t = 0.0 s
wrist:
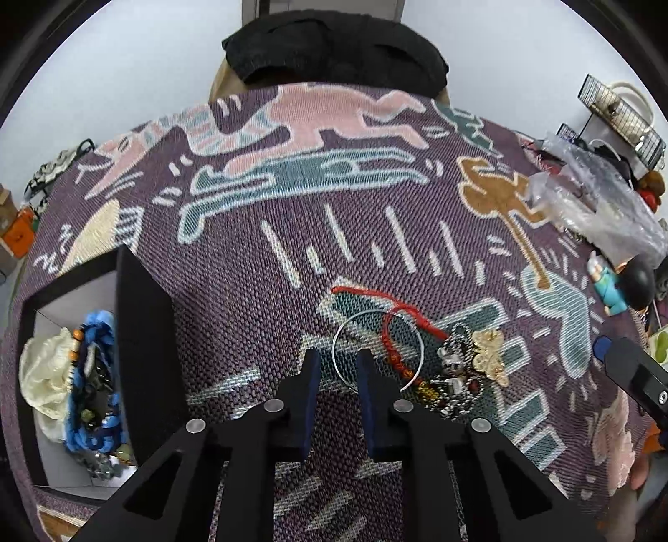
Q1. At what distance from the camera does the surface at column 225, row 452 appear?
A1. 2.4in

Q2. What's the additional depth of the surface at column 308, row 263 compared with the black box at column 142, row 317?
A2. 2.7in

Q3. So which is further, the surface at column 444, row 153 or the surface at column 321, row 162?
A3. the surface at column 444, row 153

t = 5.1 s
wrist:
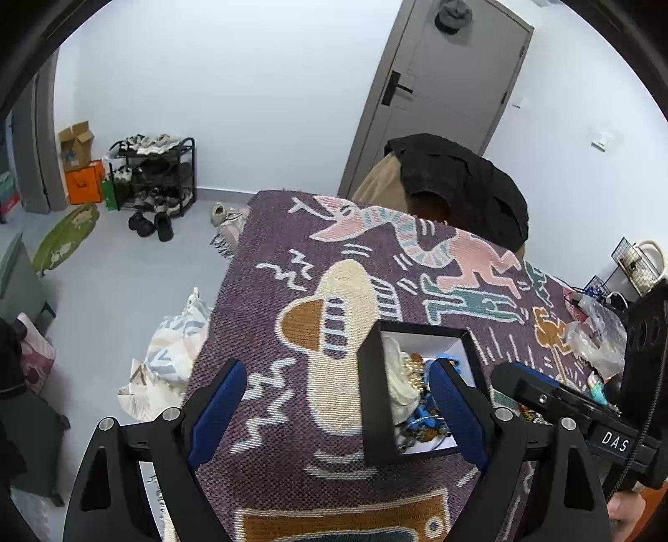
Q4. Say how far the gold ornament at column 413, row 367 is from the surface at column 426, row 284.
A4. 7.0in

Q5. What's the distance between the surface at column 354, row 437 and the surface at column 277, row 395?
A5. 3.0in

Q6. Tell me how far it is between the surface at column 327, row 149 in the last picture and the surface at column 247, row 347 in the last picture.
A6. 60.5in

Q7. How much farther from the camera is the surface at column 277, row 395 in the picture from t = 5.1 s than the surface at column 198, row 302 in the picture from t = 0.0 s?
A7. 2.4in

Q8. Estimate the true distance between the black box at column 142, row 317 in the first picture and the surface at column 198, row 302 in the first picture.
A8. 1.9in

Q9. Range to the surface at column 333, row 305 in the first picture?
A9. 5.9in

